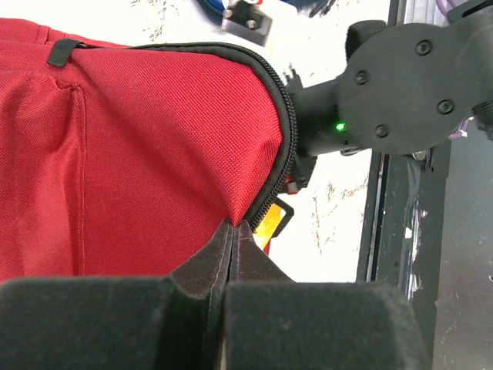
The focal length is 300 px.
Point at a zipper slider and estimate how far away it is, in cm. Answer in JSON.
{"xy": [64, 46], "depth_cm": 22.1}
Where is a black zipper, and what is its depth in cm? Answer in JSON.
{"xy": [257, 211], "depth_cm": 13.8}
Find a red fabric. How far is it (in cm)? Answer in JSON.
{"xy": [132, 149], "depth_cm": 19.9}
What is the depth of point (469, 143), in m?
0.525
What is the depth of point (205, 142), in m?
0.143
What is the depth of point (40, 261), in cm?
20.9
